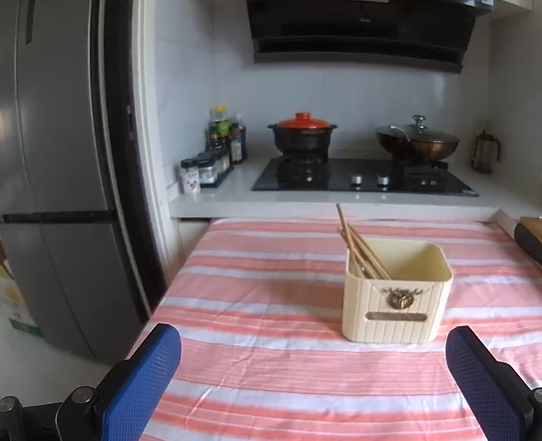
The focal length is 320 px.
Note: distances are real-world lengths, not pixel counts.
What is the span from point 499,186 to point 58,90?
1.605 meters

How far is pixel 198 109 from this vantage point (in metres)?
1.162

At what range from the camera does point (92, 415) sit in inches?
2.47

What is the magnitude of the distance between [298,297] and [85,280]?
0.922 m

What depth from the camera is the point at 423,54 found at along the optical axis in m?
1.063

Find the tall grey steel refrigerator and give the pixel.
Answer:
(42,143)

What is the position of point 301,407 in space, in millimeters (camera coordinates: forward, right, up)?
(363, 33, -245)

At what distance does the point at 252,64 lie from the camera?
1.283m

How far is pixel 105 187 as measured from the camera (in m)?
0.894

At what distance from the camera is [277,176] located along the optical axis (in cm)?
110.9

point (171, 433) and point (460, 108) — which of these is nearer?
point (171, 433)

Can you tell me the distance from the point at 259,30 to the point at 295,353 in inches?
44.50

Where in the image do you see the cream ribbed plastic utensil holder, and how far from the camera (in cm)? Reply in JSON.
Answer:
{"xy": [396, 302], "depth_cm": 41.6}

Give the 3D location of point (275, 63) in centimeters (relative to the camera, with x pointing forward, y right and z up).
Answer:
(127.1, 0.5, 68.3)

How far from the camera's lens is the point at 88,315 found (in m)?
1.153

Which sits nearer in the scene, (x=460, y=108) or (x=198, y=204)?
(x=198, y=204)

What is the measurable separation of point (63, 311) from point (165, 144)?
0.938 m

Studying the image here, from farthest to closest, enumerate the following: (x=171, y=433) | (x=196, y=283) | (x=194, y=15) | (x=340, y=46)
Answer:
(x=340, y=46), (x=194, y=15), (x=196, y=283), (x=171, y=433)

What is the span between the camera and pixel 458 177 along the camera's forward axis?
1089 millimetres

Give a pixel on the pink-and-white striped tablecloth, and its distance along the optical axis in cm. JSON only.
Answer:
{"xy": [314, 421], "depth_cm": 34.1}
